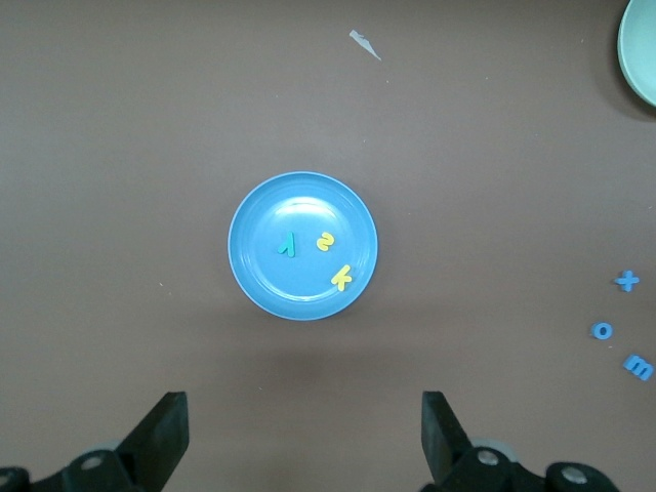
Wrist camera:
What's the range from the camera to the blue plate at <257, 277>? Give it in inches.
21.4 inches

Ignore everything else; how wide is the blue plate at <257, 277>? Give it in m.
0.198 metres

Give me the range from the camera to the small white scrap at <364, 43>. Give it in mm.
533 millimetres

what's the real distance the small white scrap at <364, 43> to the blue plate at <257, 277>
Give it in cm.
34.8 centimetres

